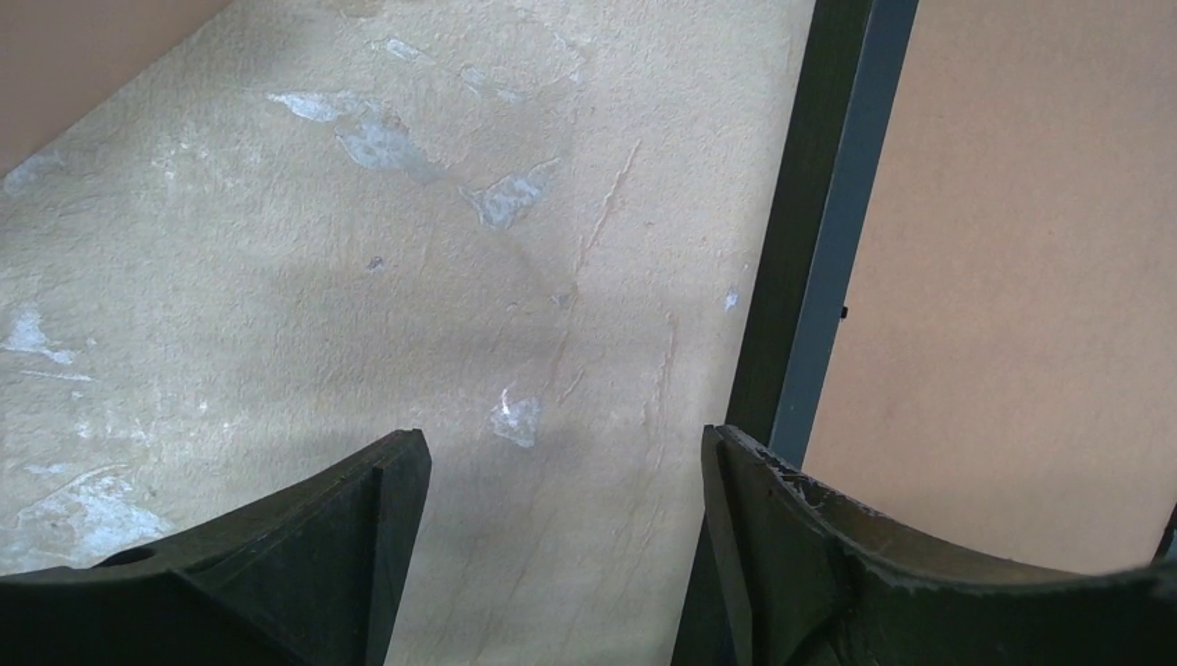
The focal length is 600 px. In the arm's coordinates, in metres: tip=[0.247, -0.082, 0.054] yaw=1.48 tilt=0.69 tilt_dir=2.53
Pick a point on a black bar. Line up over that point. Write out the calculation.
Black bar: pixel (859, 28)
Spot straight below the gripper: (517, 385)
Error right in the picture ≈ 0.101 m
Error up in the picture ≈ 0.108 m
Picture right, in the arm's axes = (cos(yaw), sin(yaw)) = (cos(1.48), sin(1.48)) = (0.091, 0.996)
Picture up, in the arm's axes = (-sin(yaw), cos(yaw)) = (-0.996, 0.091)
Move = error right · picture right + error up · picture up = 0.101 · (0.091, 0.996) + 0.108 · (-0.996, 0.091) = (-0.098, 0.110) m
Target = tip + move = (0.247, -0.082) + (-0.098, 0.110) = (0.149, 0.028) m
Length of the move = √((-0.098)² + 0.110²) = 0.147 m
Lined up before the move (within 0.02 m)? 0.147 ≥ 0.02, so no
